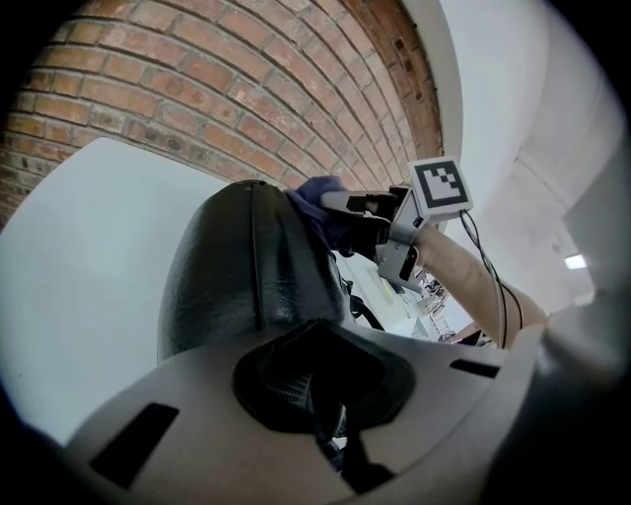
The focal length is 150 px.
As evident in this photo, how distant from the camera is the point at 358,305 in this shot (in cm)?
35.5

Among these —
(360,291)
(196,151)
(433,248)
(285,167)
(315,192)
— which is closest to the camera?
(433,248)

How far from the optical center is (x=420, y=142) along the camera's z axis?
479 mm

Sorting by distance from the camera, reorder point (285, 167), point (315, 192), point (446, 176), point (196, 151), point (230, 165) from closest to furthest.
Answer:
point (446, 176)
point (315, 192)
point (196, 151)
point (230, 165)
point (285, 167)

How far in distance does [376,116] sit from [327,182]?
383mm

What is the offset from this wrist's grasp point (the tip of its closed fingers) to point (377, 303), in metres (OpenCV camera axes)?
(0.233, 0.156, 0.426)

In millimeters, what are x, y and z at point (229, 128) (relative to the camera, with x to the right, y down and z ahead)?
(-200, -283, 260)

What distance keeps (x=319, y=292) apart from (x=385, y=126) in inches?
22.50

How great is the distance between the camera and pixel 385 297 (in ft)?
2.103

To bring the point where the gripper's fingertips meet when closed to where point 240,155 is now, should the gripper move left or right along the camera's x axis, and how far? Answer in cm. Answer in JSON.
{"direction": "left", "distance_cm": 20.2}

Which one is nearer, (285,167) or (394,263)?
(394,263)

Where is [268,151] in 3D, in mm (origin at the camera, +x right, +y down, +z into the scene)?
(-124, -263, 345)

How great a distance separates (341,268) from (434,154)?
2.478 ft

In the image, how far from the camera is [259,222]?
0.134m

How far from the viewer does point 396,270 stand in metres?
0.165

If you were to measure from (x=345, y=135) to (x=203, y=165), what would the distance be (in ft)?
1.341

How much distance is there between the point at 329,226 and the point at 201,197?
0.275 m

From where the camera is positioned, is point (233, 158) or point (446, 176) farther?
point (233, 158)

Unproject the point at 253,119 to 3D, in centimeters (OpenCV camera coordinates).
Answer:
(-14.4, -30.6, 26.7)

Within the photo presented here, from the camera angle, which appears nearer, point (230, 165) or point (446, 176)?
point (446, 176)

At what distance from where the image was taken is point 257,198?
0.502 feet

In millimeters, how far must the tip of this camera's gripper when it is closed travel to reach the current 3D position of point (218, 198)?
168

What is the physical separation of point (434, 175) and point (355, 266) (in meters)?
0.517

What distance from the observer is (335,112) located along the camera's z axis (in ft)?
1.042

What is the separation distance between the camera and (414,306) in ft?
3.380

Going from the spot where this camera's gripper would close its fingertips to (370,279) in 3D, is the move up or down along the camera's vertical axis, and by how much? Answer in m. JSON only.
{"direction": "down", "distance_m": 0.081}

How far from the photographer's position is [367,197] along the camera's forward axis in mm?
172
